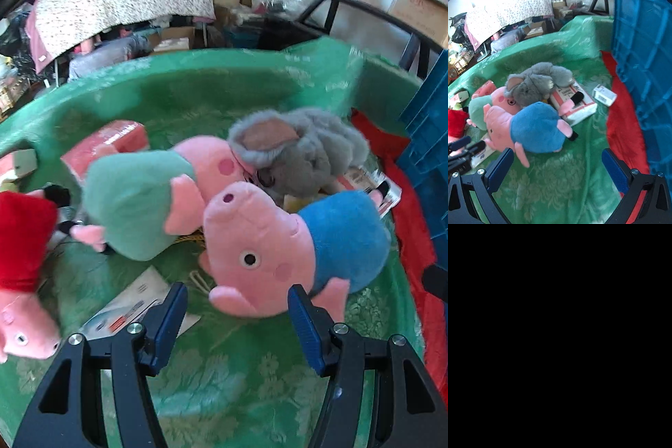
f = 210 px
Q1. Which one is closer to the lens, the teal shirt near [133, 199] or the paper leaflet near [133, 303], in this image?
A1. the teal shirt

Q2. Which one is closer to the lens, the blue shirt near [350, 241] or the grey koala plush near [298, 148], in this image?
A2. the blue shirt

Q3. Which one is closer to the lens, the green tablecloth near [229, 379] or the spot at [86, 286], in this image?
A3. the green tablecloth near [229, 379]

Q4. Which one is closer to the lens, the spot at [141, 90] or the spot at [156, 219], in this image?
A4. the spot at [156, 219]

Q5. Which one is closer to the lens, the spot at [232, 118] or the spot at [334, 256], in this image?
A5. the spot at [334, 256]

Q6. Which one is closer to the lens, the spot at [277, 238] or the spot at [135, 249], in this image?
A6. the spot at [277, 238]

Q7. Find the distance between the grey koala plush near [298, 148] and the green tablecloth near [229, 379].
A7. 0.229 m

